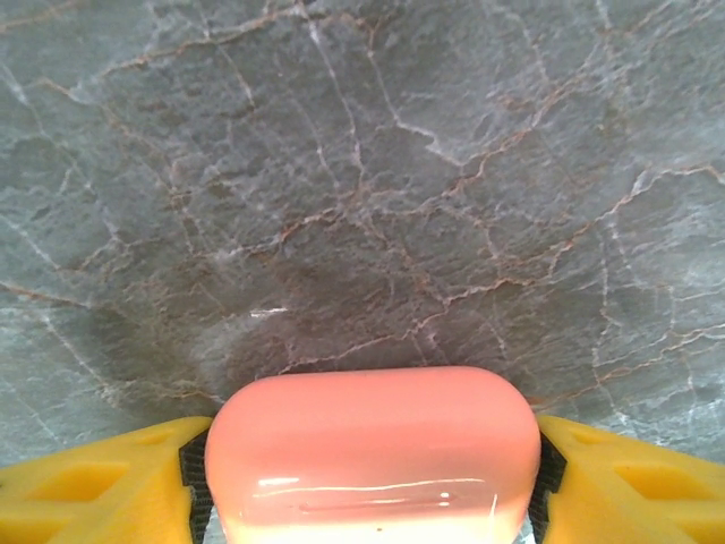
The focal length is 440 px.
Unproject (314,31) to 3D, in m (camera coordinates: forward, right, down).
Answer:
(0.060, -0.007, -0.032)

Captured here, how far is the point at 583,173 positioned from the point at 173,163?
65 millimetres

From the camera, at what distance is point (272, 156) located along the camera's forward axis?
6.8 cm

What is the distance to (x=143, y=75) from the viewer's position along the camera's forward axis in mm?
61

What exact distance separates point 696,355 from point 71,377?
0.124 metres

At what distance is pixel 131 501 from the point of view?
61 mm

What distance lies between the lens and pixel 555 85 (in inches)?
2.56

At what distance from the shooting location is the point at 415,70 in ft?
0.207

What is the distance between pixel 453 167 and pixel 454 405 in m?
0.040

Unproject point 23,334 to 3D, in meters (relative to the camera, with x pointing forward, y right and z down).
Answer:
(0.079, -0.062, 0.012)

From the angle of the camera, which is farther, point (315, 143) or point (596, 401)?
point (596, 401)

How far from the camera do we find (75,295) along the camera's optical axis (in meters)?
0.076

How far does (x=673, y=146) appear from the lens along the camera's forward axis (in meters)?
0.070

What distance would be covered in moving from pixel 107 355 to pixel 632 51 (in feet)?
0.332

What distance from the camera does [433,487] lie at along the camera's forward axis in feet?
0.239

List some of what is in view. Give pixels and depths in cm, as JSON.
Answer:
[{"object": "pink charging case", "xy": [372, 436], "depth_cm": 7.2}, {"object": "desk", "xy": [340, 170], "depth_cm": 6.9}]

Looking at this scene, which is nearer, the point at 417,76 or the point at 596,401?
the point at 417,76
